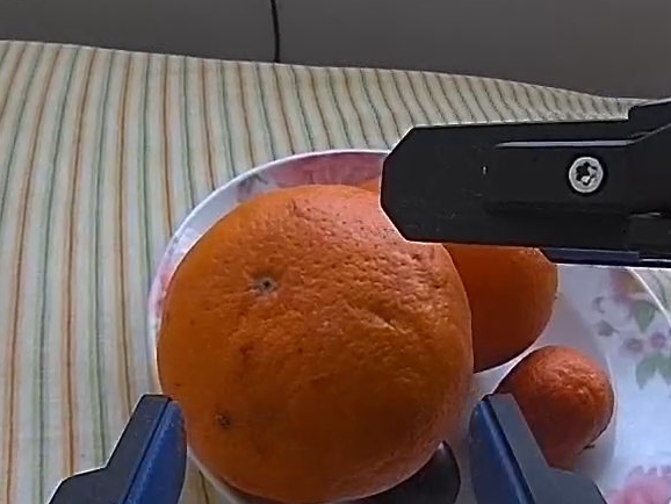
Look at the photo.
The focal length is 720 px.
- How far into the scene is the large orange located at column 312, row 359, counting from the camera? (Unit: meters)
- Measured from the camera, the large orange located at column 312, row 359 is 0.135 m away.
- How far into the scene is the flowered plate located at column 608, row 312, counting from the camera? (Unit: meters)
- Measured from the camera, the flowered plate located at column 608, row 312 is 0.246 m away.
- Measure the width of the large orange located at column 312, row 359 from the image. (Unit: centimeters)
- From the image, the width of the large orange located at column 312, row 359 is estimated at 6.7 cm.
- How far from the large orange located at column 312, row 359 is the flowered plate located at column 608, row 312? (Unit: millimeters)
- Taking depth into account, the flowered plate located at column 608, row 312 and the large orange located at column 312, row 359 are 154 mm apart.
